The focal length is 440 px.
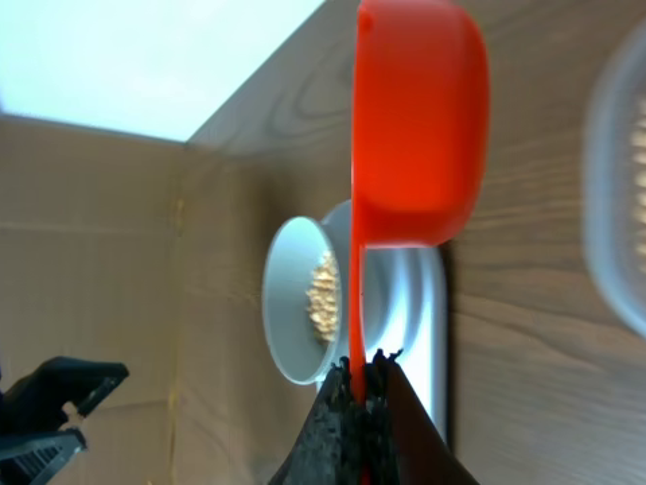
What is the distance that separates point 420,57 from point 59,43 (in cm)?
70.9

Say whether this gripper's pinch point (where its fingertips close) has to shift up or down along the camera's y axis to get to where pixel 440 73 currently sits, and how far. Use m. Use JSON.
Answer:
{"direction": "up", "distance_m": 0.070}

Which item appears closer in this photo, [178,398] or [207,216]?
[207,216]

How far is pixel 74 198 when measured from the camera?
97.3 centimetres

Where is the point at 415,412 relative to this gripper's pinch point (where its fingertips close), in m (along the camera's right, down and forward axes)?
(0.008, -0.007, -0.026)

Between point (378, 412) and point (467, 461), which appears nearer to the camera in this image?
point (378, 412)

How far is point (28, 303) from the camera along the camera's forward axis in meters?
0.923

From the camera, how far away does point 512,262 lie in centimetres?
26.1

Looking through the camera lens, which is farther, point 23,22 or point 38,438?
point 23,22

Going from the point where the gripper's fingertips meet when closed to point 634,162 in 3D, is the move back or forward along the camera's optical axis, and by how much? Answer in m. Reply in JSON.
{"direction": "forward", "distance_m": 0.051}

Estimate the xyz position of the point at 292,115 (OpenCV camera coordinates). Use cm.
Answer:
(-3.7, -16.0, 55.2)

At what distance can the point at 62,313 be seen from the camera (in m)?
0.951

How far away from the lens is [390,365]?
3.23 inches

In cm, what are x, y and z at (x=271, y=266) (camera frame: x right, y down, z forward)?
(-4.3, 2.0, 37.0)

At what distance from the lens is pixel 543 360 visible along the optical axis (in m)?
0.240

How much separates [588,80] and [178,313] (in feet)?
3.222

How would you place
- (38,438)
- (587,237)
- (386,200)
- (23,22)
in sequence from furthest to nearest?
(23,22) → (38,438) → (587,237) → (386,200)

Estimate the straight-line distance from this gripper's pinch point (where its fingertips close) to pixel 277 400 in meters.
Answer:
0.483

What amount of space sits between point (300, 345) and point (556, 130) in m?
0.243

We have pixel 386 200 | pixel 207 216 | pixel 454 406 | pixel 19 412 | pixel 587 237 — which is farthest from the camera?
pixel 207 216

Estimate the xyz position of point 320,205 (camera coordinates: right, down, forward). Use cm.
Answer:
(-0.1, -4.0, 47.7)

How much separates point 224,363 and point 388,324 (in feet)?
1.657

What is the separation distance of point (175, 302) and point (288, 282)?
30.11 inches

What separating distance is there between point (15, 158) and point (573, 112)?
103.9 centimetres

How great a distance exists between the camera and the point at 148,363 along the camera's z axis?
1.028 metres

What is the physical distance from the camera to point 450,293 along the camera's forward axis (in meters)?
0.305

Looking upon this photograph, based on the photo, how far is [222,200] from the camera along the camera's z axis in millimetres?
784
